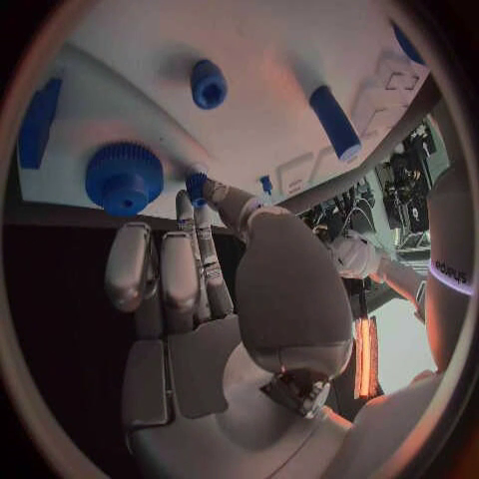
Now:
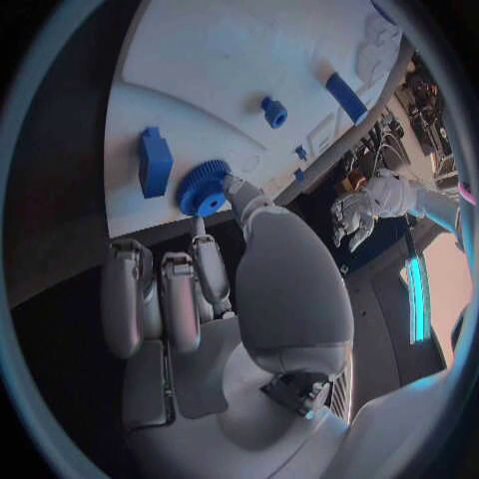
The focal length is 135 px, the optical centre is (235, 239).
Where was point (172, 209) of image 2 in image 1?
[84, 191]
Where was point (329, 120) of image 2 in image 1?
[307, 159]
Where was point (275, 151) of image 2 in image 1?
[231, 168]
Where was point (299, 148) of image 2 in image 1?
[265, 178]
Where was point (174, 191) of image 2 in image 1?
[85, 166]
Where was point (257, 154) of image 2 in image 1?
[204, 161]
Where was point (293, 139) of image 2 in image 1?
[258, 162]
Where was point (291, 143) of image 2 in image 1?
[255, 166]
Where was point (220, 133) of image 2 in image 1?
[139, 105]
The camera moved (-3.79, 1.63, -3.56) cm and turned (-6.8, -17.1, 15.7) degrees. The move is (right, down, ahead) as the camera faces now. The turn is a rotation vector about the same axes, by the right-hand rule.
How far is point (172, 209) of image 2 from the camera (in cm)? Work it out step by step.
Same point in image 1: (84, 191)
Lens distortion: too large to triangulate
Depth by eye ≈ 13.5 cm
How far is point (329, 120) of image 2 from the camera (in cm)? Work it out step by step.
Same point in image 1: (307, 159)
Lens distortion: too large to triangulate
Depth by eye ≈ 14.5 cm
